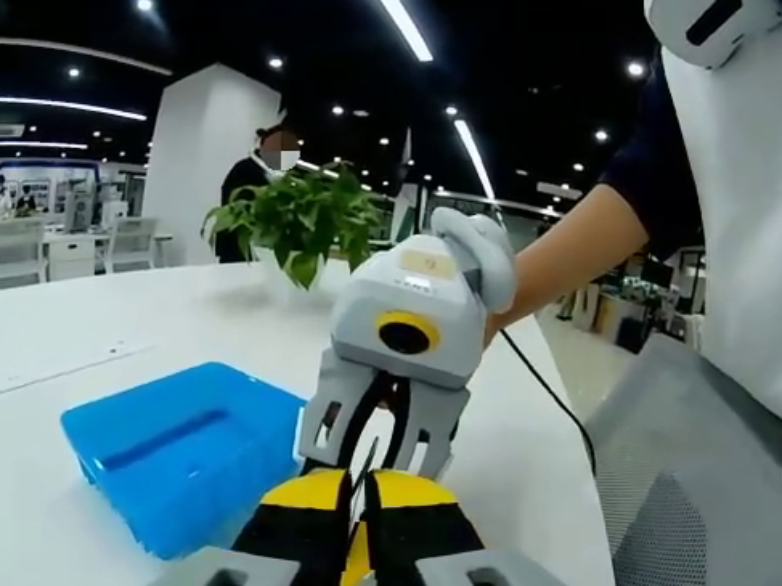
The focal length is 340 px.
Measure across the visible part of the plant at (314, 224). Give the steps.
Physical size ~ 31.7 cm
Endpoints: (241, 249), (375, 204)
Size in pixels = sqrt((375 - 241)**2 + (249 - 204)**2) = 141 px
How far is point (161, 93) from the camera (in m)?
3.208
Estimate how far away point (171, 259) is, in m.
2.789
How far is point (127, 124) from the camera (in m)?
3.634
